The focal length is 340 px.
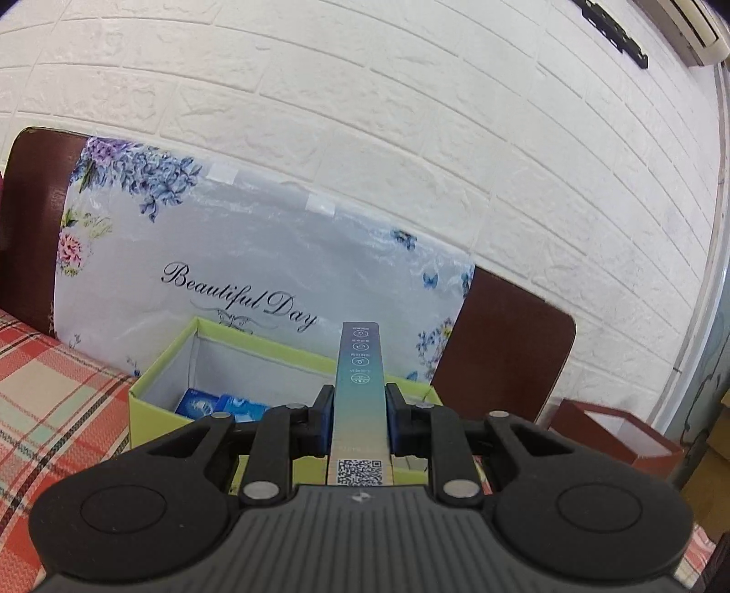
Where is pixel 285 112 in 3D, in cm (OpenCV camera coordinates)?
(-8.1, -21.4, 31.9)

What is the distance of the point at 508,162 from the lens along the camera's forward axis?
37.4 centimetres

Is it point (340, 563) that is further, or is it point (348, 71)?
point (348, 71)

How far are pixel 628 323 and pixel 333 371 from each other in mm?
546

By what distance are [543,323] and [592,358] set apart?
0.182 m

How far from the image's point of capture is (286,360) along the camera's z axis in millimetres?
357

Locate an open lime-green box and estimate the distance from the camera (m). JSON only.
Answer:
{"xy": [150, 387], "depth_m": 0.216}

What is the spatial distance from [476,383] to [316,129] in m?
0.364

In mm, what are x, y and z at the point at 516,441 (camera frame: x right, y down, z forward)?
(41, 35, 78)

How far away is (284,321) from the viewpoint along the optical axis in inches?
13.91

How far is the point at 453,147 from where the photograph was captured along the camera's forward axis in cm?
35.9

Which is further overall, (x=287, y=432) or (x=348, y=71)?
(x=348, y=71)

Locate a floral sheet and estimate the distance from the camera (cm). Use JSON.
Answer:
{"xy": [256, 255], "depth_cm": 33.1}

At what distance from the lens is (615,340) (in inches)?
19.28

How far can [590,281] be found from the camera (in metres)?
0.444

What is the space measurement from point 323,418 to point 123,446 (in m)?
0.249

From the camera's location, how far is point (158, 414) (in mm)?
189

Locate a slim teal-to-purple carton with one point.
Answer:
(360,392)

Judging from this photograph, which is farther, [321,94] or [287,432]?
[321,94]

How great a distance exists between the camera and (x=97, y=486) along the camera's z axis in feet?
0.158
